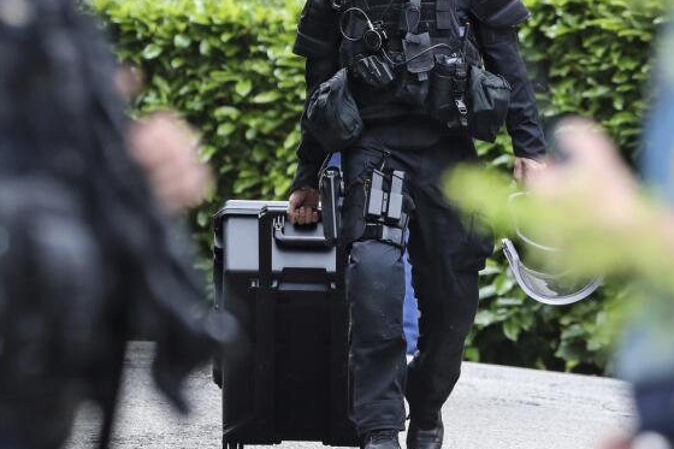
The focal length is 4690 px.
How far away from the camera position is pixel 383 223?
17.4 metres

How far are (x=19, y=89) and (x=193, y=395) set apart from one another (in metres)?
16.5

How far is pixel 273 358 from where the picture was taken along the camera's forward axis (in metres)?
18.0

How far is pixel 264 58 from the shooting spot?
28.4m

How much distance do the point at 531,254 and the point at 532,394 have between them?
3.68ft

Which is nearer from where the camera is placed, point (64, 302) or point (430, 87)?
point (64, 302)

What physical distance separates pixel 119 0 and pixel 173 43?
1171 millimetres

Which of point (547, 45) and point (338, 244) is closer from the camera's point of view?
point (338, 244)

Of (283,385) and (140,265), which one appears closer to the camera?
(140,265)

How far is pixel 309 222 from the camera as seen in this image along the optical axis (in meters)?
18.3

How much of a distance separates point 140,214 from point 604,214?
155cm

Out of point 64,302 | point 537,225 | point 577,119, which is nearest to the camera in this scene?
point 537,225

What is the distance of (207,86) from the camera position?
2845cm

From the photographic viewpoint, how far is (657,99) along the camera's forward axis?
5.63 meters

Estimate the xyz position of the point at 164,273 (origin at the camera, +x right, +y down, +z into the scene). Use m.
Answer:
(-0.21, 0.06, 5.84)

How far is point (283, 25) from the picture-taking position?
28.2 metres

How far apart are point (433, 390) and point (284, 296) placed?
0.76 meters

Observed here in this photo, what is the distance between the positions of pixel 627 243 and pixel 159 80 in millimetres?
24681

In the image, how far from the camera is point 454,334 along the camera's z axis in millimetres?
17665

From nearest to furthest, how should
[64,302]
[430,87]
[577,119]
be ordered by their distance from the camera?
1. [64,302]
2. [430,87]
3. [577,119]

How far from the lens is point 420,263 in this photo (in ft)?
58.2

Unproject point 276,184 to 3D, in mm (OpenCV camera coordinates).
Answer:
(-362, -236, 27942)

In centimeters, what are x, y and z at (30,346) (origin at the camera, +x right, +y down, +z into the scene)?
(-35, 14, 539)
